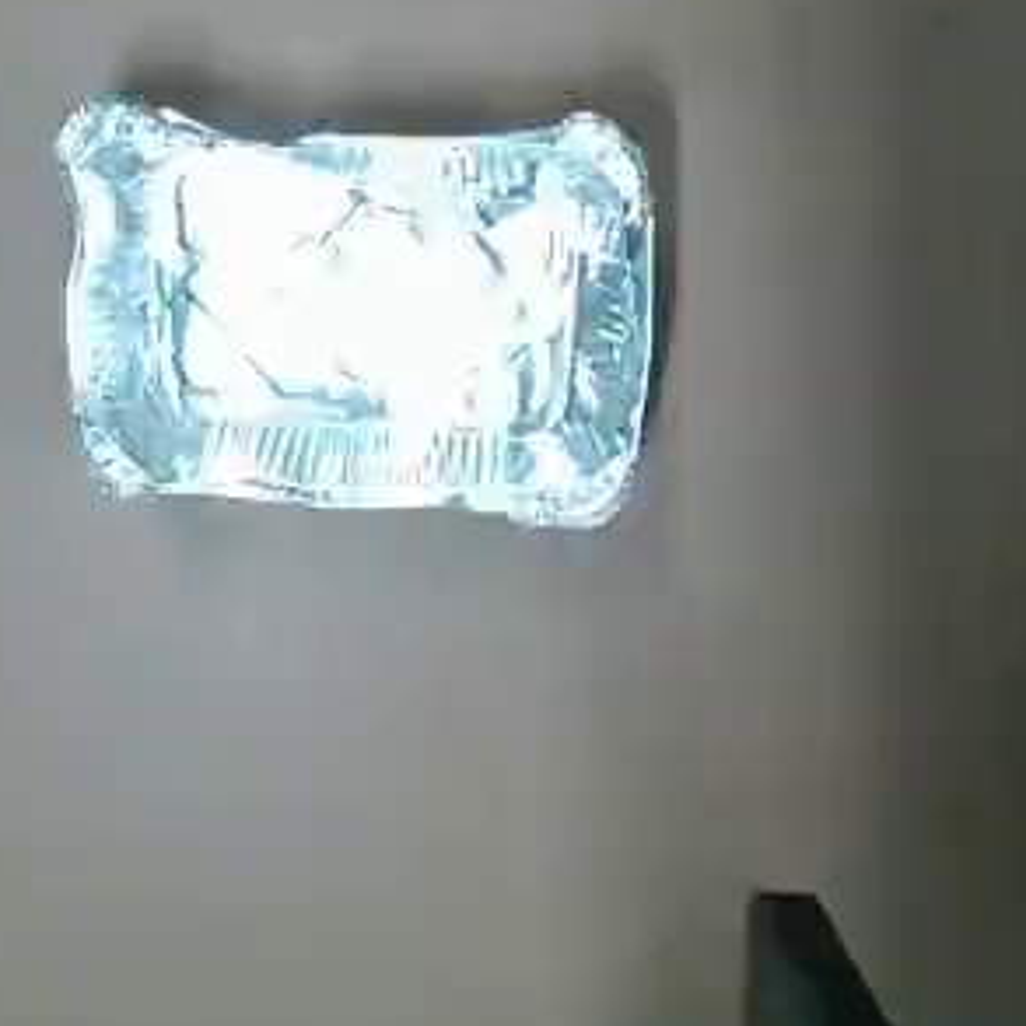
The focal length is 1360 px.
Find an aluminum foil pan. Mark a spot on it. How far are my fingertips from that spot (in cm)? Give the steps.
Where the fingertips would meet: at (357, 915), depth ≈ 15.6 cm
Aluminum foil pan: at (327, 316), depth ≈ 55.9 cm
Forward = object depth - fingertip depth = 55.9 - 15.6 = 40.3 cm
Right of the fingertips ≈ -3.4 cm
Down from the fingertips ≈ -11.5 cm
Total distance = sqrt(forward^2 + right^2 + down^2) = sqrt(40.3^2 + (-3.4)^2 + (-11.5)^2) = 42.0 cm
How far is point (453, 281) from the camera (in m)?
0.548
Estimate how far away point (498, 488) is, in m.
0.538
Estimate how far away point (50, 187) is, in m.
0.558
